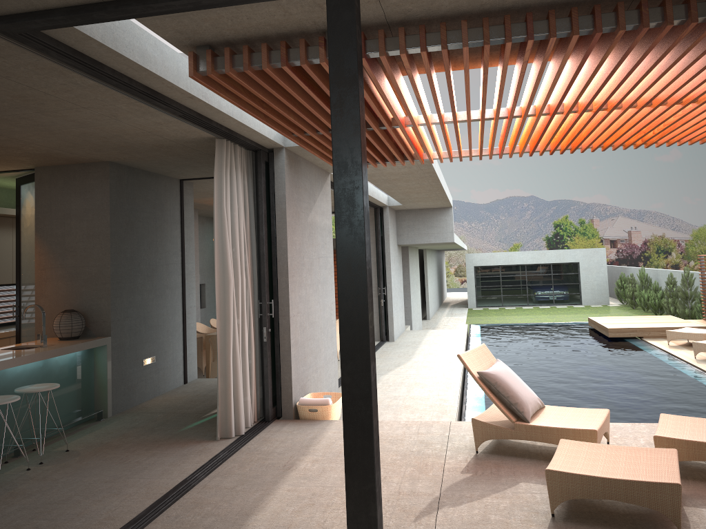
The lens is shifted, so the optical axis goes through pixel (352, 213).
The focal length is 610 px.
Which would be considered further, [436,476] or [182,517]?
[436,476]

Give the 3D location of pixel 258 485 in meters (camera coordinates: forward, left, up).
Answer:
(4.63, 0.72, -2.07)

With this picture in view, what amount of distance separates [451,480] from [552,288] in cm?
2751

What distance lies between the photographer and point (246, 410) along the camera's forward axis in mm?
6215

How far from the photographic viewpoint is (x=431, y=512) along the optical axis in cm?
402

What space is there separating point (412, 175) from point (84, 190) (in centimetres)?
477

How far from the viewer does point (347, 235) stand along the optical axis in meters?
2.47

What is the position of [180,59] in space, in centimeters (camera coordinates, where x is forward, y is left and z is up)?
(440, 125, 111)

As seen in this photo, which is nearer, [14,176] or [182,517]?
[182,517]

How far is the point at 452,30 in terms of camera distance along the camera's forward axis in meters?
3.28

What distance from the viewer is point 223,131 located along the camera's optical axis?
5687 millimetres

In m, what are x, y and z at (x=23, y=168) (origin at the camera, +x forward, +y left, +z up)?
(7.44, 4.03, 0.55)

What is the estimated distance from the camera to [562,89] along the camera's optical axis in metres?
4.29

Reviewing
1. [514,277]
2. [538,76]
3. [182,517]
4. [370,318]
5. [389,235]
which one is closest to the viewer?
[370,318]

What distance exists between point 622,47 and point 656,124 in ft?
7.72

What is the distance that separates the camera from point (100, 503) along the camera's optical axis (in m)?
4.37

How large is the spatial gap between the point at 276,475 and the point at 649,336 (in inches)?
438

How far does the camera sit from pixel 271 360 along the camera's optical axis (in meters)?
6.65

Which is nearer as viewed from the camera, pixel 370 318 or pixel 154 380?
pixel 370 318

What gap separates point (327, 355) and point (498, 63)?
5.27m

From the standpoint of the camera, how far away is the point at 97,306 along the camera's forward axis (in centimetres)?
709

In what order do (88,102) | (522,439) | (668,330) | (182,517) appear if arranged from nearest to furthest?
(182,517), (88,102), (522,439), (668,330)

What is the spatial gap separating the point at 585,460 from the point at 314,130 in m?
3.29
